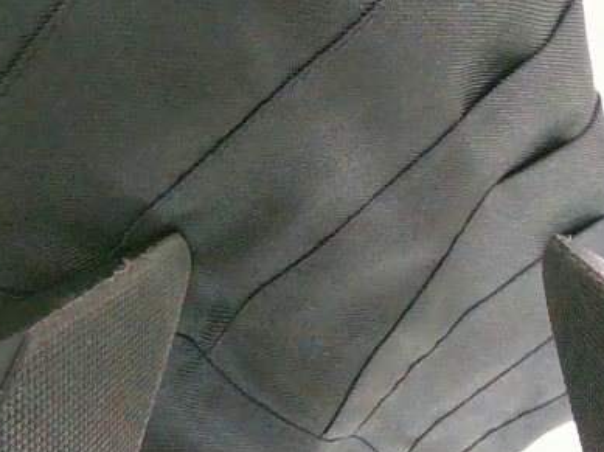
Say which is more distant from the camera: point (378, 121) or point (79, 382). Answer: Point (378, 121)
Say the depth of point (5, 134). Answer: Around 12.4 cm
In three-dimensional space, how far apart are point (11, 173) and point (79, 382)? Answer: Around 4.8 cm
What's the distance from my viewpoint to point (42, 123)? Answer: Around 12.5 cm
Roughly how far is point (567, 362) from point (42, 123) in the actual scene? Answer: Around 11.7 cm
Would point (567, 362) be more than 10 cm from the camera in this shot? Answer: Yes
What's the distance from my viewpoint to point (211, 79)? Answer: Around 13.1 cm
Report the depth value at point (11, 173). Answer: Around 12.9 cm
